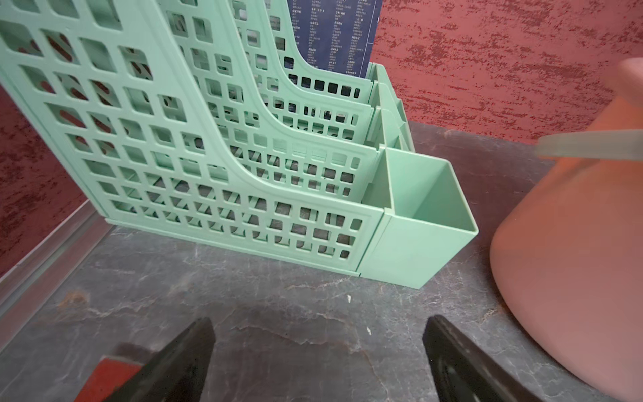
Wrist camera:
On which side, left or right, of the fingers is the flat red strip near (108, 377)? Left.
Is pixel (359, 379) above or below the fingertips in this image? Below.
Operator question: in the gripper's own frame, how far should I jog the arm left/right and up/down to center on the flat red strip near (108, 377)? Left: 0.131 m; down: 0.067 m.
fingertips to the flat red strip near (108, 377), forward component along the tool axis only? 0.016 m.
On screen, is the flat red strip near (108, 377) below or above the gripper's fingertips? Below.
